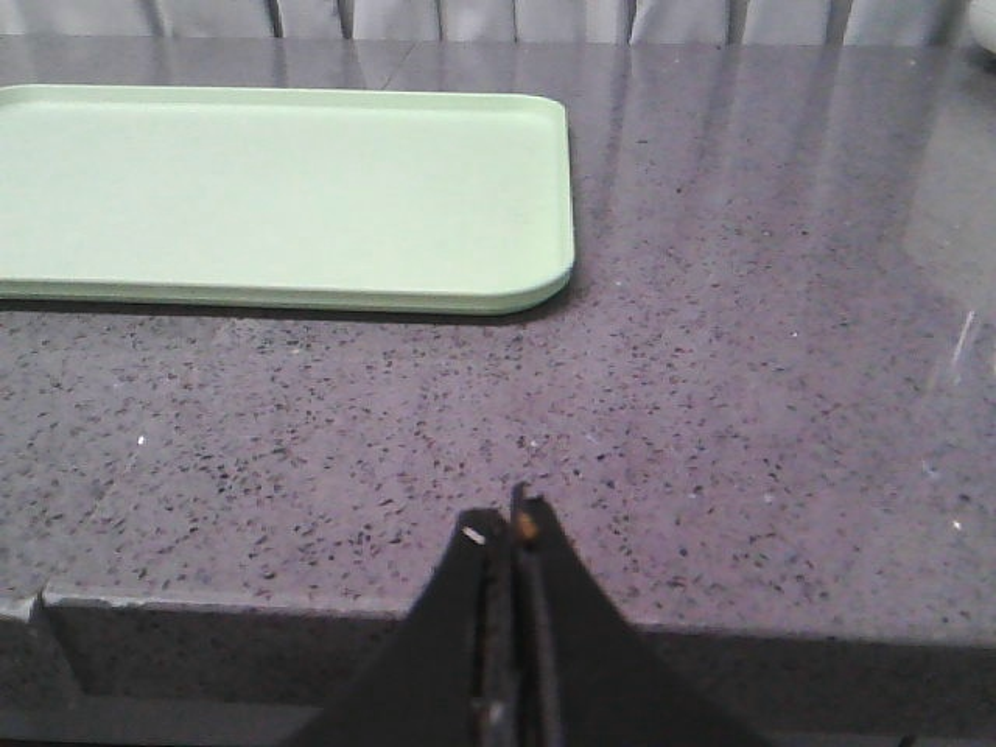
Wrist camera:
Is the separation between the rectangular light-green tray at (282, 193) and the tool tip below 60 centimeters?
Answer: yep
